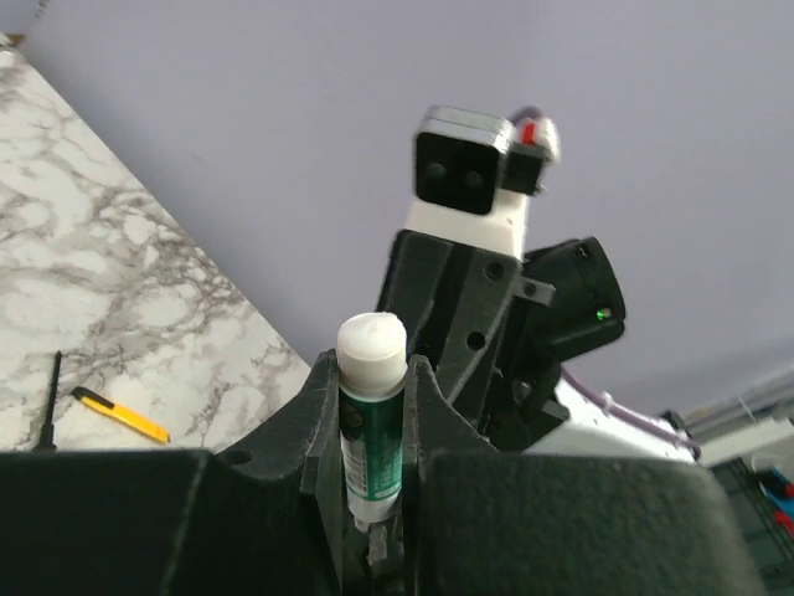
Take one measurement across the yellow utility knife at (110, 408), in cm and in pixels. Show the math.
Physical size: about 10.4 cm
Edges: (74, 390), (169, 438)
Size in the image = sqrt((169 - 74)^2 + (438 - 390)^2) = 106 px
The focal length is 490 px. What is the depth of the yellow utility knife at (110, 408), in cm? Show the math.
Depth = focal length * physical size / size in the image = 490 * 10.4 / 106 = 48.1 cm
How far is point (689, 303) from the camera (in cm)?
68.6
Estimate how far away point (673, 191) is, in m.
0.624
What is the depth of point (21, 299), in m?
0.477
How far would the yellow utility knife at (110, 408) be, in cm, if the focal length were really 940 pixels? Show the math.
Depth = focal length * physical size / size in the image = 940 * 10.4 / 106 = 92.2 cm
